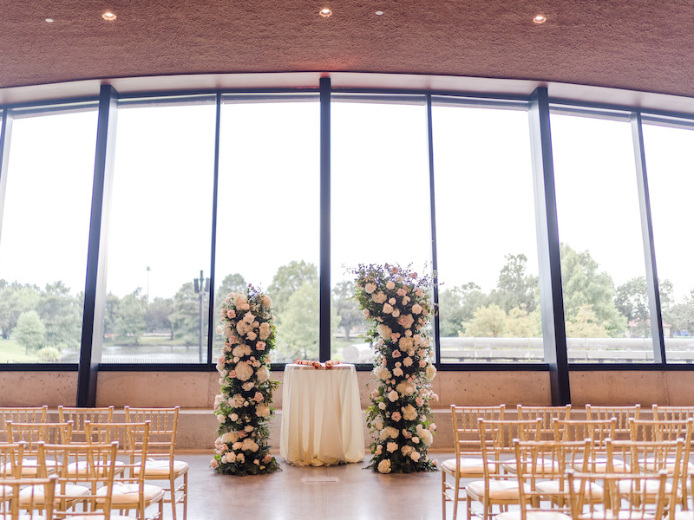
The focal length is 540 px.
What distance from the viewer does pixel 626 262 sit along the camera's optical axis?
7.65 meters

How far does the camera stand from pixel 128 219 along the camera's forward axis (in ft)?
23.9

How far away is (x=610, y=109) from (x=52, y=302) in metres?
8.30

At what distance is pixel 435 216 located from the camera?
7.38 m

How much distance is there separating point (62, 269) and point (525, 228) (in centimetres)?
636

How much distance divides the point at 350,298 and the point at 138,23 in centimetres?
408

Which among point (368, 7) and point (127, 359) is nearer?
point (368, 7)

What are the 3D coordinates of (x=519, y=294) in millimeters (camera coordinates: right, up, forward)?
(2349, -468, 7447)

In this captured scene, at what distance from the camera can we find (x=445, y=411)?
263 inches

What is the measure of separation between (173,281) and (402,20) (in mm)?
4276

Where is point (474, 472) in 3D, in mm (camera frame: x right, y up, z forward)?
(822, -1380, 3523)

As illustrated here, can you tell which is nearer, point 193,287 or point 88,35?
point 88,35

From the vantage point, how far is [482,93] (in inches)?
305

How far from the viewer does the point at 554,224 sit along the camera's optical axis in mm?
7360

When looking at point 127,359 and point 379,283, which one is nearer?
point 379,283

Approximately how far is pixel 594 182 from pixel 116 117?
6.86 meters

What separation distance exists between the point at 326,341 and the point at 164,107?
13.3 feet

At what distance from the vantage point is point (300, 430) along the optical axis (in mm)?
5367

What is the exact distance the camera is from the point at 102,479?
238 cm

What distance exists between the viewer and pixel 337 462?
5414mm

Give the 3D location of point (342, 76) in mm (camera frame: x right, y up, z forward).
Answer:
(-66, 2459, 7228)
